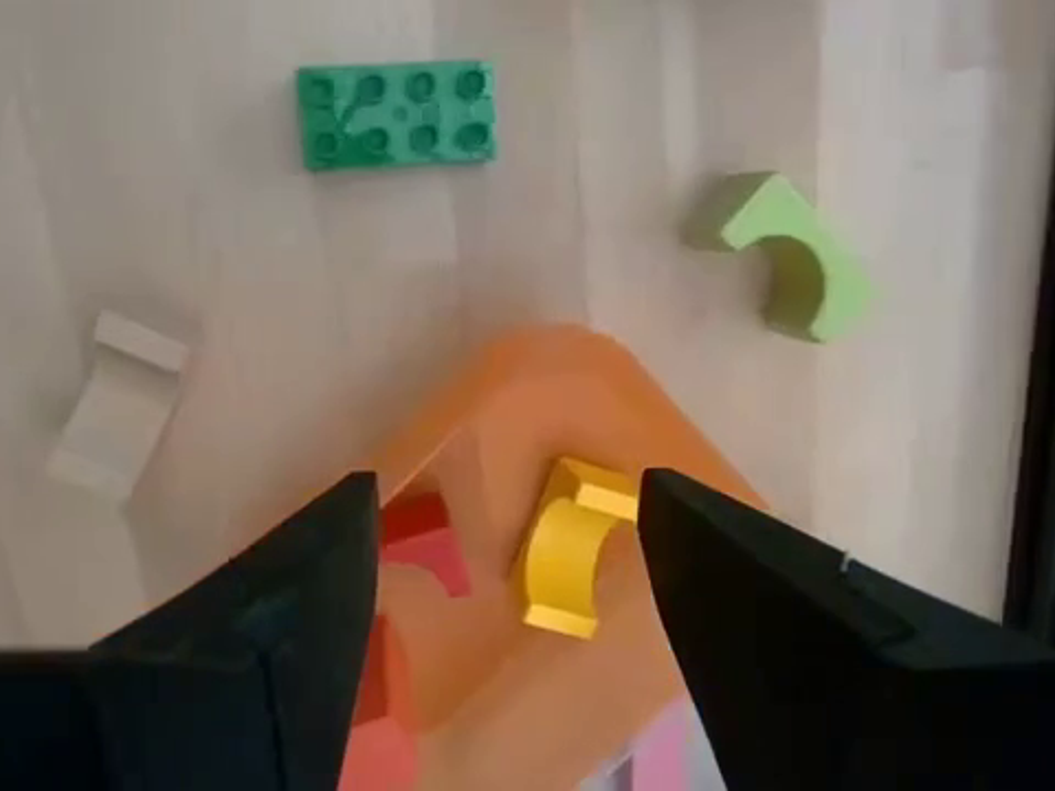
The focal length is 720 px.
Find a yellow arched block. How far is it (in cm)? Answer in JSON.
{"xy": [568, 546], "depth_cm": 28.7}
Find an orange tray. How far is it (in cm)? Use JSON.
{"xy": [550, 396], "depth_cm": 28.4}
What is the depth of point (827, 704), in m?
0.06
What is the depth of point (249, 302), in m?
0.26
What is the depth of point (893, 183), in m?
0.28
